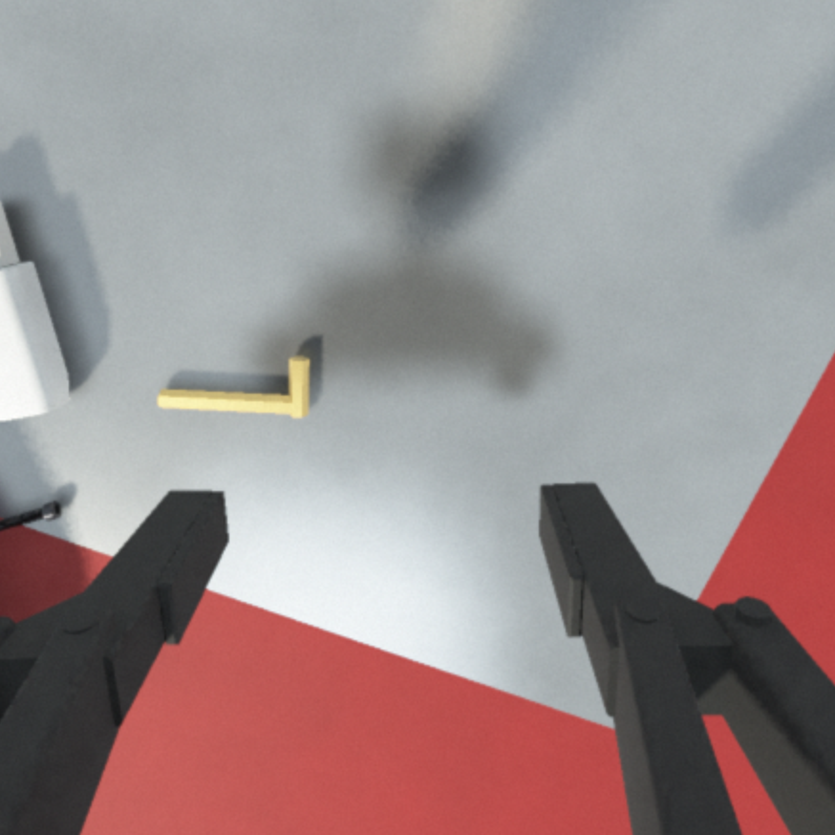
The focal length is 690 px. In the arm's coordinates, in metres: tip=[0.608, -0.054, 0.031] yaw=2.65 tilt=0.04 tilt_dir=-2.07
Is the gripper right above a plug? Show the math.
Plug: pixel (0, 314)
Going straight down, the gripper lands at: (393, 431)
Gap right in the picture ≈ -0.088 m
Gap up in the picture ≈ 0.036 m
Picture right, in the arm's axes = (cos(yaw), sin(yaw)) = (cos(2.65), sin(2.65)) = (-0.882, 0.472)
Picture up, in the arm's axes = (-sin(yaw), cos(yaw)) = (-0.472, -0.882)
Move = gap right · picture right + gap up · picture up = -0.088 · (-0.882, 0.472) + 0.036 · (-0.472, -0.882) = (0.061, -0.073) m
Goal = tip + move = (0.608, -0.054) + (0.061, -0.073) = (0.669, -0.127) m
Length of the move = √(0.061² + (-0.073)²) = 0.095 m
Lined up (within 0.02 m)? 0.095 ≥ 0.02, so no
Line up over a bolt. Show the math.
Bolt: pixel (31, 516)
Going straight down, the gripper lands at: (393, 431)
Gap right in the picture ≈ -0.095 m
Gap up in the picture ≈ -0.020 m
Picture right, in the arm's axes = (cos(yaw), sin(yaw)) = (cos(2.65), sin(2.65)) = (-0.882, 0.472)
Picture up, in the arm's axes = (-sin(yaw), cos(yaw)) = (-0.472, -0.882)
Move = gap right · picture right + gap up · picture up = -0.095 · (-0.882, 0.472) + (-0.020) · (-0.472, -0.882) = (0.093, -0.027) m
Goal = tip + move = (0.608, -0.054) + (0.093, -0.027) = (0.701, -0.081) m
Length of the move = √(0.093² + (-0.027)²) = 0.097 m
Lined up already (within 0.02 m)? 0.097 ≥ 0.02, so no
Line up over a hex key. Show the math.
Hex key: pixel (249, 402)
Going straight down, the gripper lands at: (393, 431)
Gap right in the picture ≈ -0.035 m
Gap up in the picture ≈ 0.011 m
Picture right, in the arm's axes = (cos(yaw), sin(yaw)) = (cos(2.65), sin(2.65)) = (-0.882, 0.472)
Picture up, in the arm's axes = (-sin(yaw), cos(yaw)) = (-0.472, -0.882)
Move = gap right · picture right + gap up · picture up = -0.035 · (-0.882, 0.472) + 0.011 · (-0.472, -0.882) = (0.026, -0.026) m
Goal = tip + move = (0.608, -0.054) + (0.026, -0.026) = (0.634, -0.080) m
Length of the move = √(0.026² + (-0.026)²) = 0.037 m
Lined up already (within 0.02 m)? 0.037 ≥ 0.02, so no
